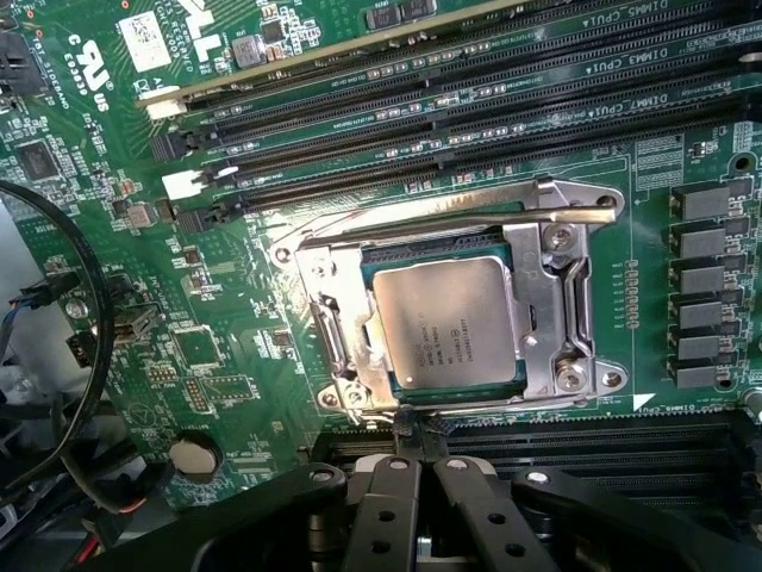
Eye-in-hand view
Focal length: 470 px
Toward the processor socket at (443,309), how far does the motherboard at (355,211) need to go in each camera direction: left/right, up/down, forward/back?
right: 26 mm, down: 29 mm, forward: 1 mm

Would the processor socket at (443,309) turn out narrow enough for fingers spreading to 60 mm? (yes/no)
yes

